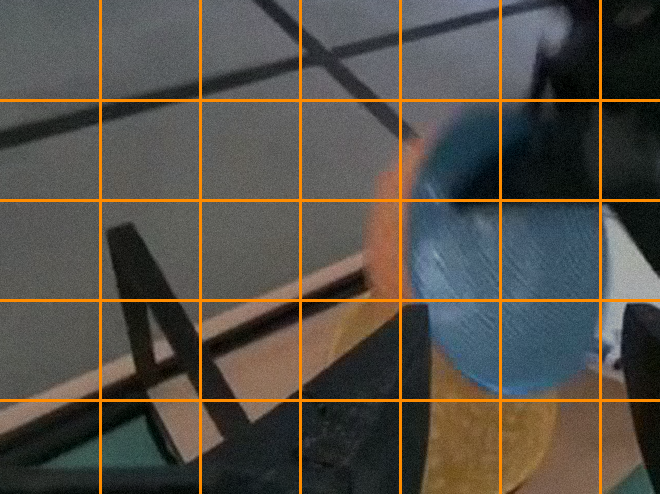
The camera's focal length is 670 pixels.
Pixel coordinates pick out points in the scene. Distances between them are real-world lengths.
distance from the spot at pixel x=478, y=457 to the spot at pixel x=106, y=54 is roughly 205 cm
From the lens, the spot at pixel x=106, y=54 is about 214 cm away.
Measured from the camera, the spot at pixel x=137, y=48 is 218 cm away.
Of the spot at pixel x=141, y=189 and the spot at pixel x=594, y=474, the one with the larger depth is the spot at pixel x=141, y=189.
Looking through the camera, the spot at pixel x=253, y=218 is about 173 cm away.
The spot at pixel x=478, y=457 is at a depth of 36 cm.
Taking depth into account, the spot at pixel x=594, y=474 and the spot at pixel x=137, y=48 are 207 cm apart.
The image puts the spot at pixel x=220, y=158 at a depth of 187 cm.
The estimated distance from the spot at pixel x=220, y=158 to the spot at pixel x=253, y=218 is 24 cm.
